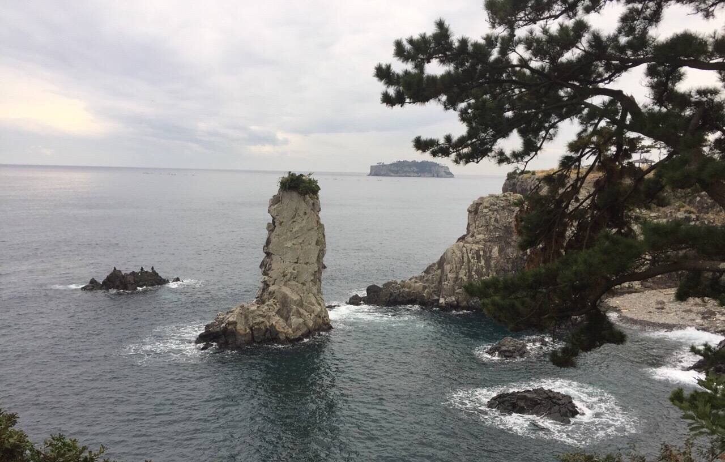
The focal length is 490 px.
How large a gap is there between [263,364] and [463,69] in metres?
39.1

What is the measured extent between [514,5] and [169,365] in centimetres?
4436

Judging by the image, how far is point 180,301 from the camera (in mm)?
69125

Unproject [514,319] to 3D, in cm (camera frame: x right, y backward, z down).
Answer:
(456, -1470, 267)

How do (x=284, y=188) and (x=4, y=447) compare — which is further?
(x=284, y=188)

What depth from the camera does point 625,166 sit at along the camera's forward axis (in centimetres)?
1499

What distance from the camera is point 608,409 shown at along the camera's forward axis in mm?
38344

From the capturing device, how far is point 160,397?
40.8m

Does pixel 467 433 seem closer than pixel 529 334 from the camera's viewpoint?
Yes

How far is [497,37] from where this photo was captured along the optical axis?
16.0 metres

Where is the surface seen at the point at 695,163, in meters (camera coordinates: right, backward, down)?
(8.04, -11.77, -1.62)

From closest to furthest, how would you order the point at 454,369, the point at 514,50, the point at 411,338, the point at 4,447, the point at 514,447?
the point at 4,447 → the point at 514,50 → the point at 514,447 → the point at 454,369 → the point at 411,338

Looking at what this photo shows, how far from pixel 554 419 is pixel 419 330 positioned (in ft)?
76.6

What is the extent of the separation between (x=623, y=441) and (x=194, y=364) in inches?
1462

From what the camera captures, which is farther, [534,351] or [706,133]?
[534,351]

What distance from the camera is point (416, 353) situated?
5122cm

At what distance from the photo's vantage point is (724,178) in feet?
35.5

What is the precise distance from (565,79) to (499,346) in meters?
39.8

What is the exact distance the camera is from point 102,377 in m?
44.3

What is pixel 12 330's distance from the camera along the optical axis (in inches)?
2197

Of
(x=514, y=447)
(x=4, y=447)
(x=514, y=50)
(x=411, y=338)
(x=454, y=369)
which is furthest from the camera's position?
(x=411, y=338)

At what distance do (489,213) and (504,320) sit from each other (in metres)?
62.5

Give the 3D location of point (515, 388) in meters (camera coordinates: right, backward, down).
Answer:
(13.23, -42.28, 13.67)
